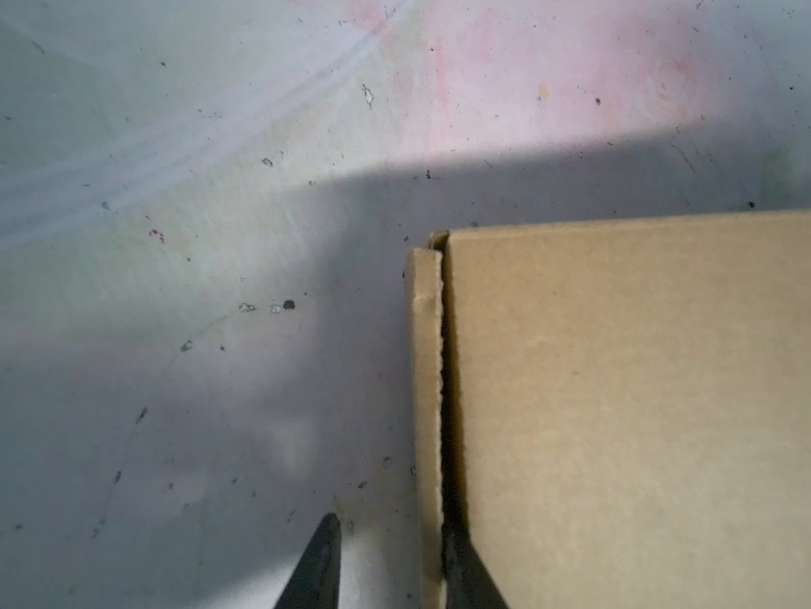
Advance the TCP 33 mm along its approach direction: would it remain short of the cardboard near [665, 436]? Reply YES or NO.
NO
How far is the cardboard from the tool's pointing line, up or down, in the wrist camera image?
Up by 9 mm
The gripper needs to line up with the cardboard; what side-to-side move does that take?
Right by 89 mm
